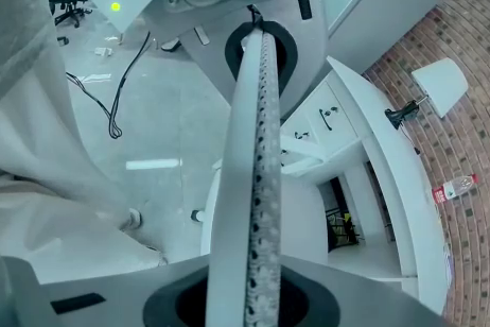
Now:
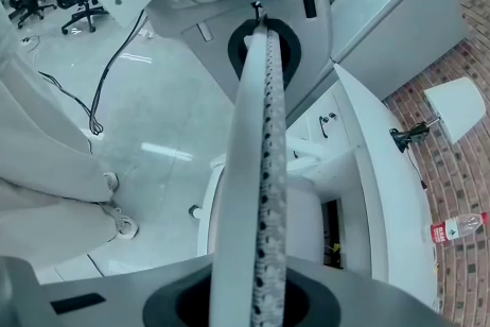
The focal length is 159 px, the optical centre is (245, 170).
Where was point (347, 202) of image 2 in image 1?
[351, 176]
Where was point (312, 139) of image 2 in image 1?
[315, 132]
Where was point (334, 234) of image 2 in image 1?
[342, 205]
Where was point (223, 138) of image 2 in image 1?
[221, 144]
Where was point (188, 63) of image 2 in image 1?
[159, 72]
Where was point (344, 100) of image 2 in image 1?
[343, 93]
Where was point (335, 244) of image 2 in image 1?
[346, 214]
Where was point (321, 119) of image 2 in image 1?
[322, 112]
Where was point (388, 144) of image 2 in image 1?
[385, 126]
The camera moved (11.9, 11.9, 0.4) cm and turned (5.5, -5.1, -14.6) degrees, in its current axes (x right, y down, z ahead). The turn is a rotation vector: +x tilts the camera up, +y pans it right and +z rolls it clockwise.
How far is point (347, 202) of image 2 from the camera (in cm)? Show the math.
Match in image 1: (351, 176)
Lens distortion: too large to triangulate
Depth by eye ≈ 84.5 cm
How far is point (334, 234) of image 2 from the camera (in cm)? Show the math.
Match in image 1: (342, 205)
Lens distortion: too large to triangulate
Depth by eye ≈ 107.1 cm
